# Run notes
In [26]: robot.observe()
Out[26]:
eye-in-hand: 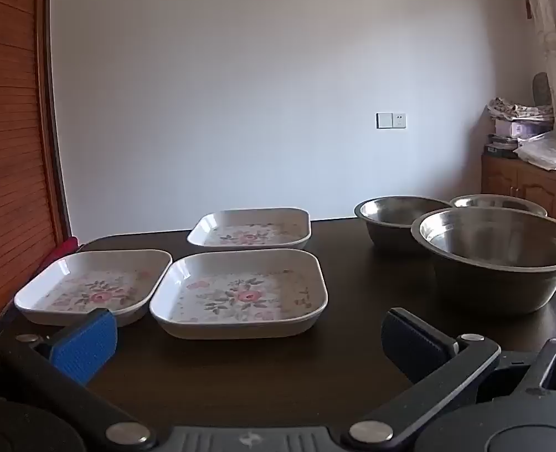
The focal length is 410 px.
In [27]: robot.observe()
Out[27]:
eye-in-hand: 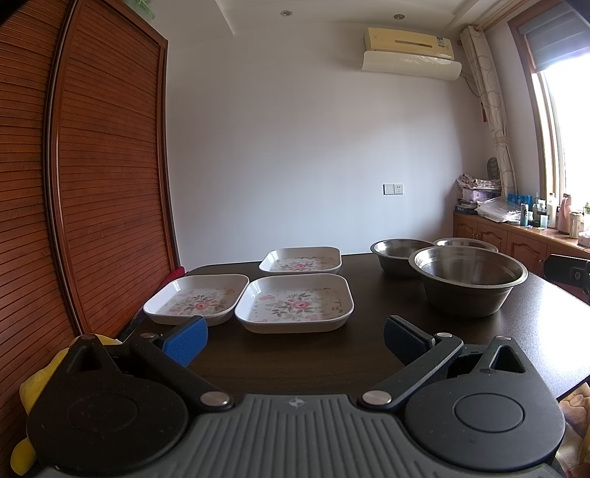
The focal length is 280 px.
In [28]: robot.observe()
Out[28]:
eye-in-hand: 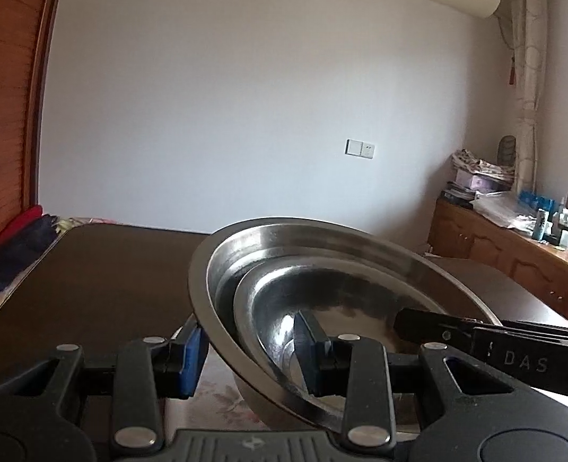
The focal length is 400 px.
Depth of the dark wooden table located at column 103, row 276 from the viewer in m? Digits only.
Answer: 0.38
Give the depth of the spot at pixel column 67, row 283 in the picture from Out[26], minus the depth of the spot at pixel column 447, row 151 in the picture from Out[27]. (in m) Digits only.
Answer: -1.54
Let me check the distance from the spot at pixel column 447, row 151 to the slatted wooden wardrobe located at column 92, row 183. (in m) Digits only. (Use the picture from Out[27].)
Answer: 2.42
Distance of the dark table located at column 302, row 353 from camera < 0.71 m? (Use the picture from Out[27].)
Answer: Yes.
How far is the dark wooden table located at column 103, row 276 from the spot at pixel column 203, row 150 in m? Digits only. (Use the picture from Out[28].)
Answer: 1.78
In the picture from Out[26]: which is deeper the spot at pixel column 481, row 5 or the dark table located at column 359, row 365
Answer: spot at pixel column 481, row 5
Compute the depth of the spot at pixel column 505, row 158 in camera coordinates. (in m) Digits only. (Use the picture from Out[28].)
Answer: 2.20
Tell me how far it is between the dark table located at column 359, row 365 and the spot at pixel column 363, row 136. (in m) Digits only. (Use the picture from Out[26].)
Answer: 2.00
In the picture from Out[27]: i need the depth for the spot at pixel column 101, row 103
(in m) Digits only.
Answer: 0.70
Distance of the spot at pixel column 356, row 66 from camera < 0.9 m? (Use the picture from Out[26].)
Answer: No.
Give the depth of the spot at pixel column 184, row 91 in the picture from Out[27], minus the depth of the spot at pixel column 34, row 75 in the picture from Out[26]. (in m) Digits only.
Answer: 0.90
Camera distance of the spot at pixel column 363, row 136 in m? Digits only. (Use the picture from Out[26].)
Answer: 2.16
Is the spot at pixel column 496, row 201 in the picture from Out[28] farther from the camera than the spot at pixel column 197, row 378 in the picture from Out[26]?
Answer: Yes.
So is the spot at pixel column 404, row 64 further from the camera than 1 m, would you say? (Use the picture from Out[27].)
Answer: Yes.
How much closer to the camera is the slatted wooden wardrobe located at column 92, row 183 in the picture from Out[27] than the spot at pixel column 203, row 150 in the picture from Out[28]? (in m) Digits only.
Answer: 1.35
